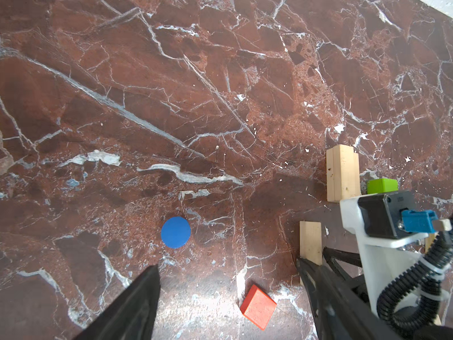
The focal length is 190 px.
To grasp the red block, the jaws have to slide right.
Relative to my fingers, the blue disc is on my left.
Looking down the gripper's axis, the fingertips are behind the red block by 7 cm.
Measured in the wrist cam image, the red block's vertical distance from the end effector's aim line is 14 cm down.
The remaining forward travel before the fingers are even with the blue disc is 10 cm.
